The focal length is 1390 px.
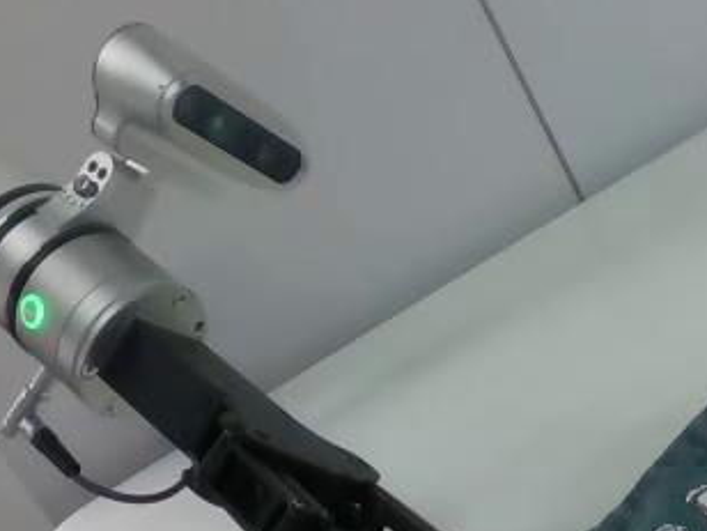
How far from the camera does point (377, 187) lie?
0.889 metres

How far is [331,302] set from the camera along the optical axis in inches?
35.49

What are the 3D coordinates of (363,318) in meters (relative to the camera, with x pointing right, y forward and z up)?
(0.007, 0.908, -0.035)

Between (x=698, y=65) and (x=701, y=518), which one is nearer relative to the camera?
(x=701, y=518)

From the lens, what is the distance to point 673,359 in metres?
0.613

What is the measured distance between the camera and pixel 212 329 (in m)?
0.891

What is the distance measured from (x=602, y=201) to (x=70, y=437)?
0.370m

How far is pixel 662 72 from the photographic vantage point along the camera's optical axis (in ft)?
2.974

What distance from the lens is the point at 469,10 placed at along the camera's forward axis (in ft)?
2.861

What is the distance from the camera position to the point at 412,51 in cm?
87.2

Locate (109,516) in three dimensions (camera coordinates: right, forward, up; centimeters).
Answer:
(-14.4, 83.6, -14.9)

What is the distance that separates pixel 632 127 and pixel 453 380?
26.8cm

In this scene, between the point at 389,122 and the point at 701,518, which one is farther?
the point at 389,122

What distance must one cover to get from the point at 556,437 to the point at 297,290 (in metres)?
0.323

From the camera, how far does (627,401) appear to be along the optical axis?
1.964 ft

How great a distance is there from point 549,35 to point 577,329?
0.838 ft

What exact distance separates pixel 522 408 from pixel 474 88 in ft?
0.966

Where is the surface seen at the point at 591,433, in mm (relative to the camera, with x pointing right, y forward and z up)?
(102, 590, -72)

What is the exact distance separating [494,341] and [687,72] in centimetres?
27.0

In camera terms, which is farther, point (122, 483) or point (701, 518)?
point (122, 483)

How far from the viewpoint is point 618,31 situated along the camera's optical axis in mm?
894
